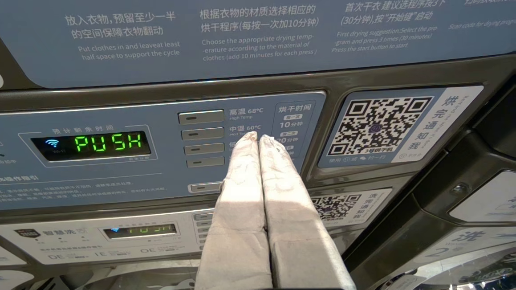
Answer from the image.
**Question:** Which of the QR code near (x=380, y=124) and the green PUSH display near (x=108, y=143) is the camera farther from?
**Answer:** QR code

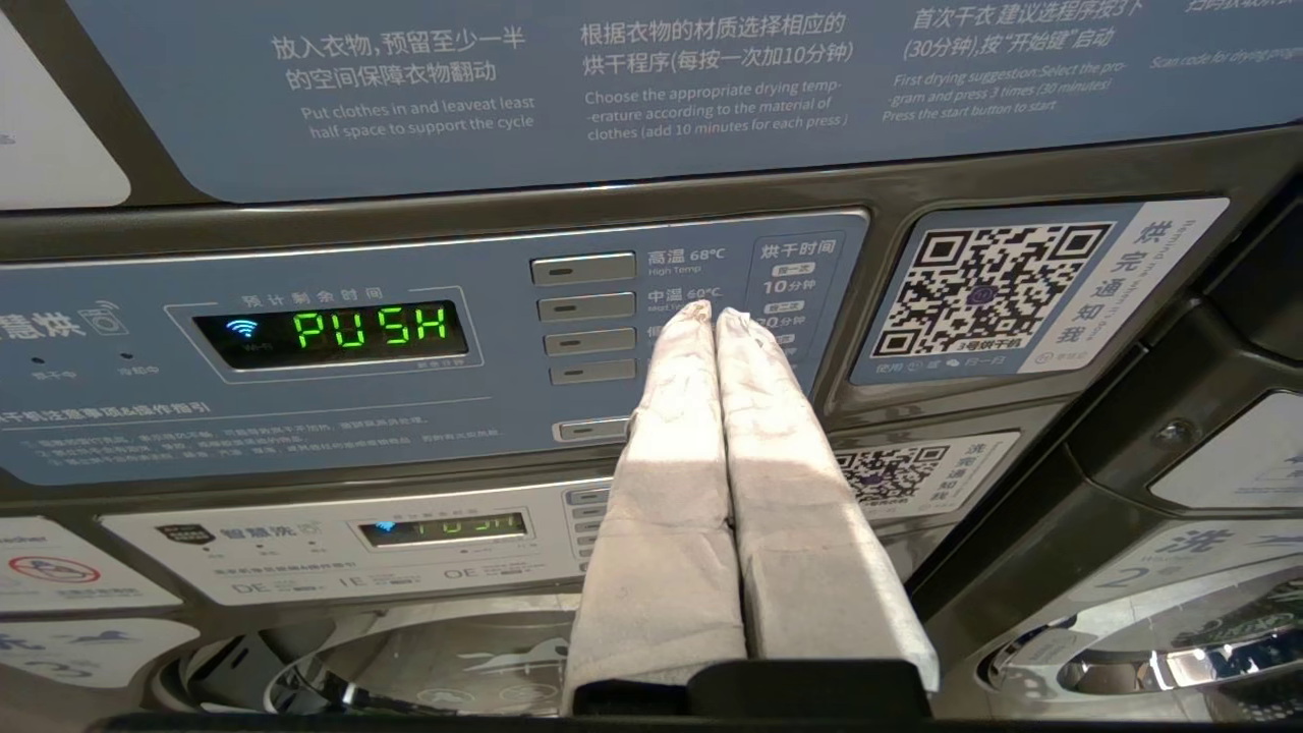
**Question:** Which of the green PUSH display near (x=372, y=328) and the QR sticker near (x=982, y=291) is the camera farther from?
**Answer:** QR sticker

